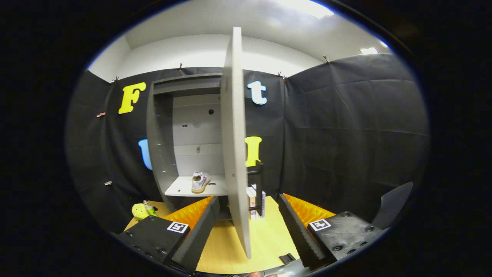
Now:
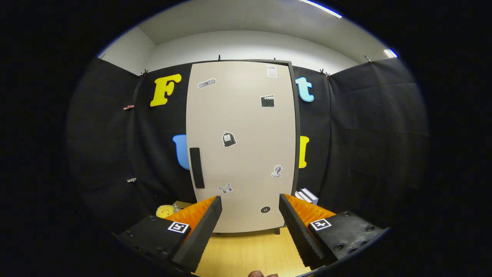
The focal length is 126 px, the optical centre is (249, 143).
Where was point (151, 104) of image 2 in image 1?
[119, 112]
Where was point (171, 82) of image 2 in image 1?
[137, 90]
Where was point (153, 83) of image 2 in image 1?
[121, 91]
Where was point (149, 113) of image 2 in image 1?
[118, 120]
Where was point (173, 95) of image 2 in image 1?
[138, 103]
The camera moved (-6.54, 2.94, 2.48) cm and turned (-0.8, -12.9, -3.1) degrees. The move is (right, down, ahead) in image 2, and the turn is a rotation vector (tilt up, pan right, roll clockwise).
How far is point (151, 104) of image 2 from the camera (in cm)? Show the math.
Match in image 1: (119, 112)
Lens distortion: too large to triangulate
Estimated depth ≈ 79.4 cm
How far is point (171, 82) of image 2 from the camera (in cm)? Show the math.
Match in image 1: (137, 90)
Lens distortion: too large to triangulate
Estimated depth ≈ 80.1 cm
